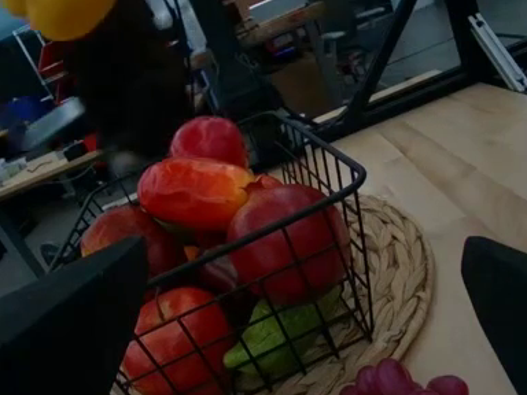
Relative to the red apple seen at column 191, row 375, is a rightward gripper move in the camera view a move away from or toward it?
away from

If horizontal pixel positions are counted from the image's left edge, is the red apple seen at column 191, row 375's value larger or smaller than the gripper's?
smaller

